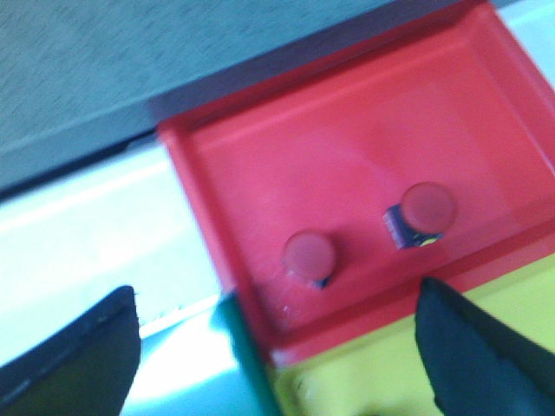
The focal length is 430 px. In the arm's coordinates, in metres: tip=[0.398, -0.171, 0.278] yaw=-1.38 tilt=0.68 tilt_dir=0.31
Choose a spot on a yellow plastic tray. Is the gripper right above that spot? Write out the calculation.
Yellow plastic tray: at (373, 374)
Going straight down, the gripper lands at: (314, 330)
Offset right in the picture ≈ 0.045 m
Offset up in the picture ≈ -0.034 m
Picture right, in the arm's axes = (cos(yaw), sin(yaw)) = (cos(-1.38), sin(-1.38)) = (0.190, -0.982)
Picture up, in the arm's axes = (-sin(yaw), cos(yaw)) = (0.982, 0.190)
Move = offset right × picture right + offset up × picture up = 0.045 × (0.190, -0.982) + (-0.034) × (0.982, 0.190) = (-0.025, -0.051) m
New position = tip + move = (0.398, -0.171) + (-0.025, -0.051) = (0.373, -0.222) m
Length of the move = √((-0.025)² + (-0.051)²) = 0.057 m
Lined up (within 0.02 m)? 0.057 ≥ 0.02, so no
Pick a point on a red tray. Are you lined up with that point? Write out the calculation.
Red tray: at (316, 149)
Going straight down, the gripper lands at: (314, 330)
Offset right in the picture ≈ 0.011 m
Offset up in the picture ≈ 0.163 m
Picture right, in the arm's axes = (cos(yaw), sin(yaw)) = (cos(-1.38), sin(-1.38)) = (0.190, -0.982)
Picture up, in the arm's axes = (-sin(yaw), cos(yaw)) = (0.982, 0.190)
Move = offset right × picture right + offset up × picture up = 0.011 × (0.190, -0.982) + 0.163 × (0.982, 0.190) = (0.162, 0.020) m
New position = tip + move = (0.398, -0.171) + (0.162, 0.020) = (0.560, -0.151) m
Length of the move = √(0.162² + 0.020²) = 0.163 m
Lined up (within 0.02 m)? 0.163 ≥ 0.02, so no
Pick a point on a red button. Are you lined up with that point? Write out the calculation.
Red button: at (428, 205)
Going straight down, the gripper lands at: (314, 330)
Offset right in the picture ≈ 0.086 m
Offset up in the picture ≈ 0.080 m
Picture right, in the arm's axes = (cos(yaw), sin(yaw)) = (cos(-1.38), sin(-1.38)) = (0.190, -0.982)
Picture up, in the arm's axes = (-sin(yaw), cos(yaw)) = (0.982, 0.190)
Move = offset right × picture right + offset up × picture up = 0.086 × (0.190, -0.982) + 0.080 × (0.982, 0.190) = (0.095, -0.069) m
New position = tip + move = (0.398, -0.171) + (0.095, -0.069) = (0.493, -0.240) m
Length of the move = √(0.095² + (-0.069)²) = 0.117 m
Lined up (within 0.02 m)? 0.117 ≥ 0.02, so no
